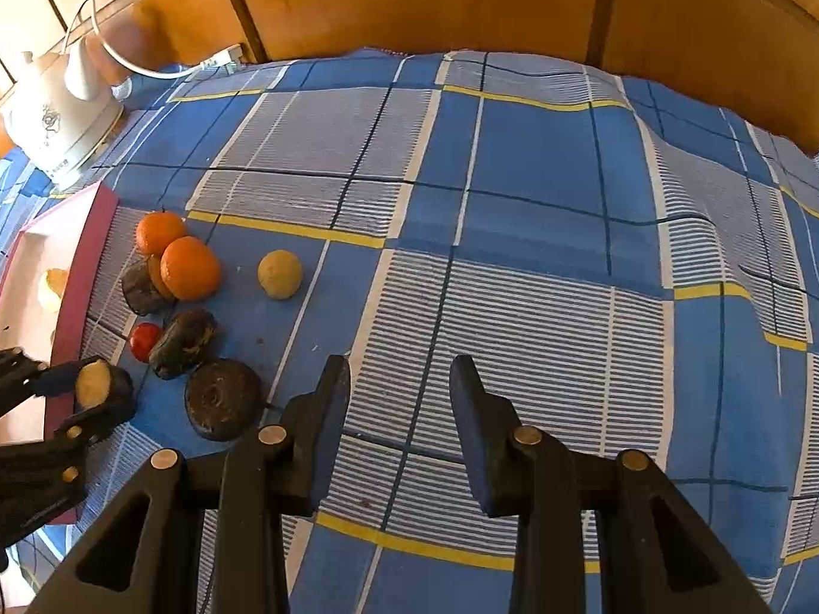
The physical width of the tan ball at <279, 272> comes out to 27 mm.
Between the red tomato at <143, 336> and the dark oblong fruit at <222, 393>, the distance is 76 mm.
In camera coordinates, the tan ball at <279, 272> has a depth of 200 mm.
